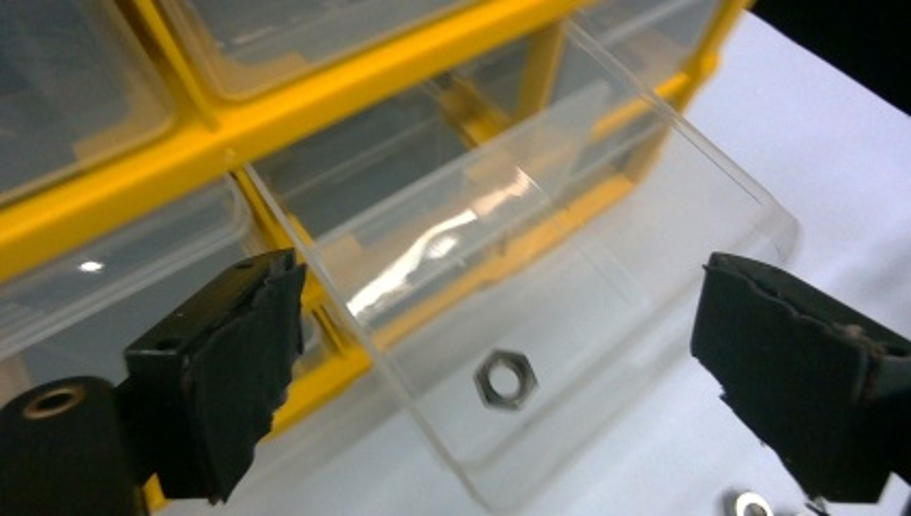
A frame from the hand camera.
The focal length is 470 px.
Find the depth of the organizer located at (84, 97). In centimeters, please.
9.6 cm.

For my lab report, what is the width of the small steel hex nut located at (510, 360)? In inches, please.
0.9 in.

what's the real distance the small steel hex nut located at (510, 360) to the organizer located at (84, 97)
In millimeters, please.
146 mm.

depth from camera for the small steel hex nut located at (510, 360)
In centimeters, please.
17.7 cm.

